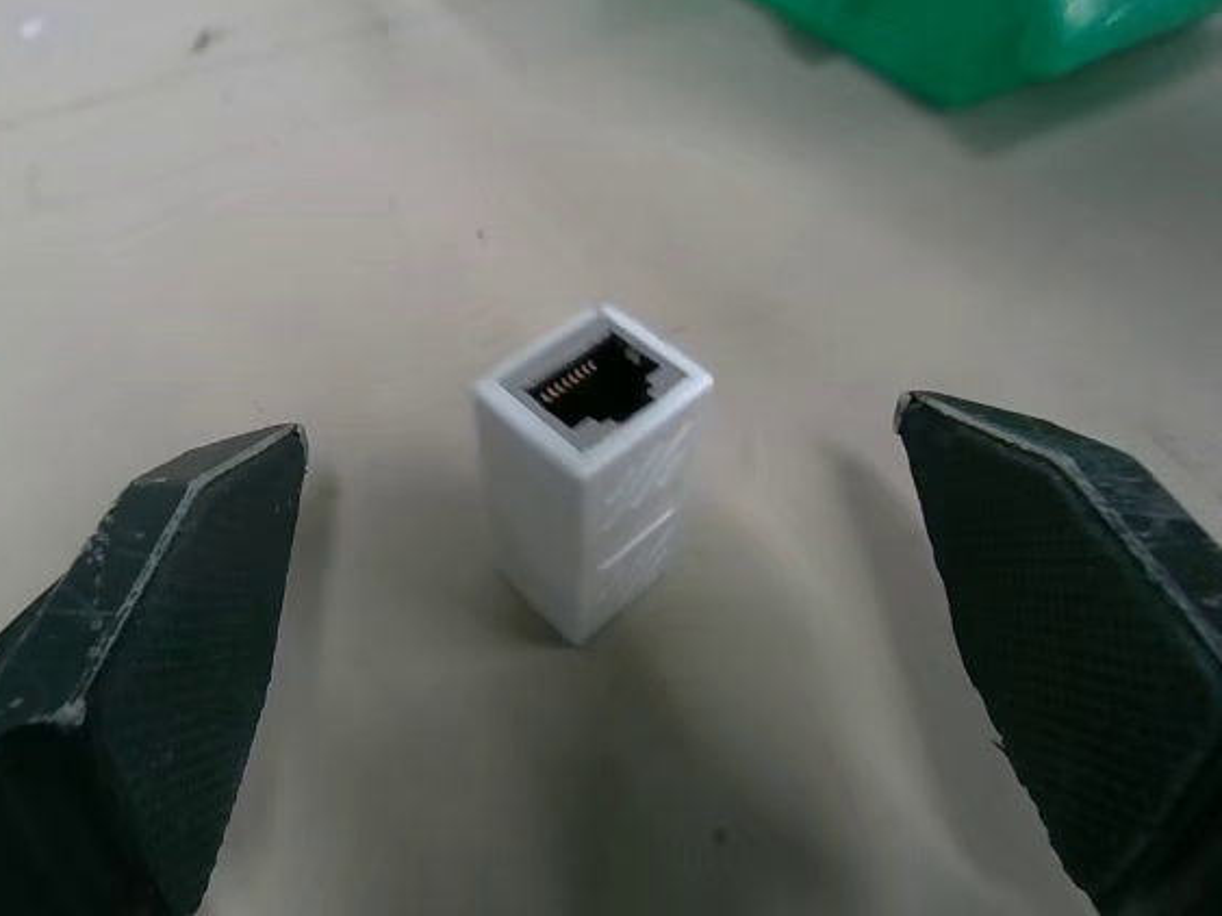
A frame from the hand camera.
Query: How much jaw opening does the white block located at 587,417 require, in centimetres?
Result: Roughly 3.0 centimetres.
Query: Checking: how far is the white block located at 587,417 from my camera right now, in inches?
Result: 3.6 inches, roughly.
